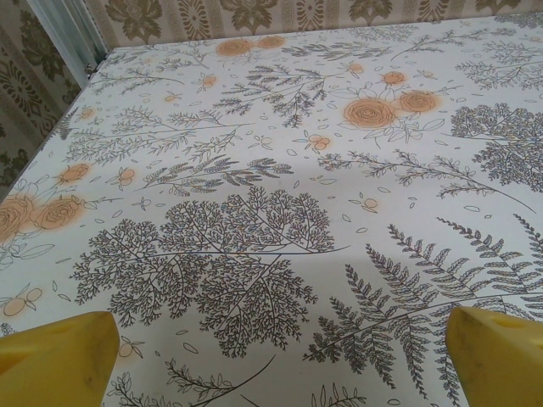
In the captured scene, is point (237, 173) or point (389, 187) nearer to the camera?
point (389, 187)

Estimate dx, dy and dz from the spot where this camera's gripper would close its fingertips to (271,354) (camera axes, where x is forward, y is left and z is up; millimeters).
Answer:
(63, 3, -37)

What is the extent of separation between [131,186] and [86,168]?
5.0 cm

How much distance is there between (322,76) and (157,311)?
243mm

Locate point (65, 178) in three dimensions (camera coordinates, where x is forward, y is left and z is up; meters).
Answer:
(0.252, 0.161, 0.020)

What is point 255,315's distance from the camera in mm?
169

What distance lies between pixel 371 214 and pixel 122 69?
310 millimetres

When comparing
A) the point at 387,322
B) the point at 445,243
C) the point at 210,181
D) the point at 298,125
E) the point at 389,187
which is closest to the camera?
the point at 387,322

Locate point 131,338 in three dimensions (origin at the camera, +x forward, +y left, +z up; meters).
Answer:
(0.168, 0.073, -0.069)

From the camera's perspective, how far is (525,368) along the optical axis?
65 millimetres

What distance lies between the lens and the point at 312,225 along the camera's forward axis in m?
0.201

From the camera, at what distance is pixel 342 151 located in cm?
23.9

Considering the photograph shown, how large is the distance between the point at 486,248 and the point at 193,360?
164 millimetres

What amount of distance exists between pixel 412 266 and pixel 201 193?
0.460 ft

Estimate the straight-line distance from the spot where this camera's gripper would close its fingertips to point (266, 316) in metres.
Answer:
0.078

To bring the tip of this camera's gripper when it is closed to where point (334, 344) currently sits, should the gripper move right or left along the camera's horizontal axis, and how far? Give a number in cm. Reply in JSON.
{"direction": "right", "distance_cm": 2.7}

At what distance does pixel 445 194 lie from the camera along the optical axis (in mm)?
205

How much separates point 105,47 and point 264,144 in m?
0.325

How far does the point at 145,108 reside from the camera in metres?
0.301

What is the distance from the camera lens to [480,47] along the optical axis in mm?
309

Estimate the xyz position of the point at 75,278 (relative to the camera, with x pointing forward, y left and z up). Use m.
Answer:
(0.194, 0.117, -0.044)

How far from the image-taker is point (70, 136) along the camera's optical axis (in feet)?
0.939

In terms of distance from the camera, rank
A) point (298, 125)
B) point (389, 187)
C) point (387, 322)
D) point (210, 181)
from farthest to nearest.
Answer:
1. point (298, 125)
2. point (210, 181)
3. point (389, 187)
4. point (387, 322)

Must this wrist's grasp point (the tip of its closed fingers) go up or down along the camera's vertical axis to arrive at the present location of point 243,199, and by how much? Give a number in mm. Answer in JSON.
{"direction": "up", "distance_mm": 37}

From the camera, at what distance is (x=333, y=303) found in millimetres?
169

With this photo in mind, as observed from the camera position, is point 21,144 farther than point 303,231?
Yes

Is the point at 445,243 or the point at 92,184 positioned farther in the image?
the point at 92,184
